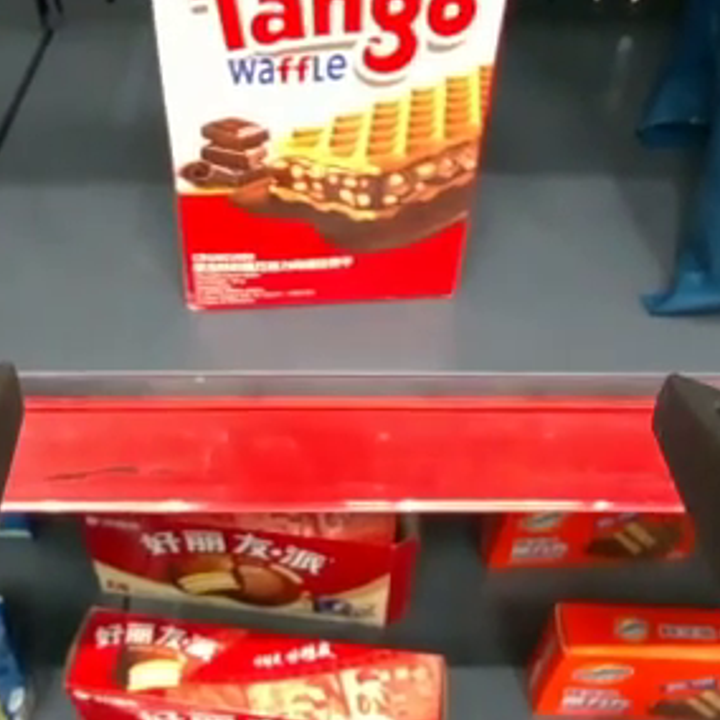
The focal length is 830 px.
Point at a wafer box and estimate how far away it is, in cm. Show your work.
Position in the image: (328, 130)
Opposite edges: (171, 136), (482, 136)
Apparent size = 482 - 171 = 311 px
Physical size ≈ 10.1 cm
Distance from the camera = focal length · physical size / apparent size = 830 · 10.1 / 311 = 27.0 cm
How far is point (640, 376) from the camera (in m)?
0.289
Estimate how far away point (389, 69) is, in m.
0.250
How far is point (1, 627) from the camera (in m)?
0.560
